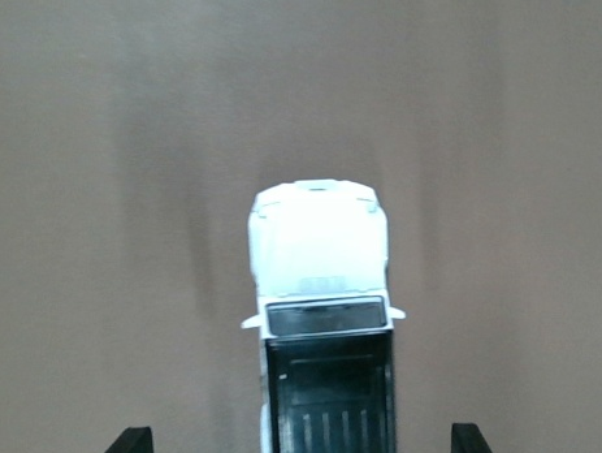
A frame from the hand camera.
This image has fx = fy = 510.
how far away is the jeep at pixel (x=320, y=253) from the camera in this shot
(Unit: mm)
Close to 184 mm.
how far the jeep at pixel (x=320, y=253) from point (x=191, y=384)
(Unit: mm)
Straight line: 82 mm.
How far off is point (x=351, y=20) from point (x=280, y=335) (mm)?
They're about 129 mm apart.
Camera distance of point (x=85, y=47) (mm)?
That's 203 mm.
What's the depth of point (x=501, y=47) in this frame (mm)?
Point (x=501, y=47) sits about 209 mm away.
Along the viewing direction, how far away is point (x=108, y=13) (mm)?
202 mm.
Need the closer of point (x=191, y=384) and point (x=299, y=415) to the camera.
Point (x=299, y=415) is nearer the lens.
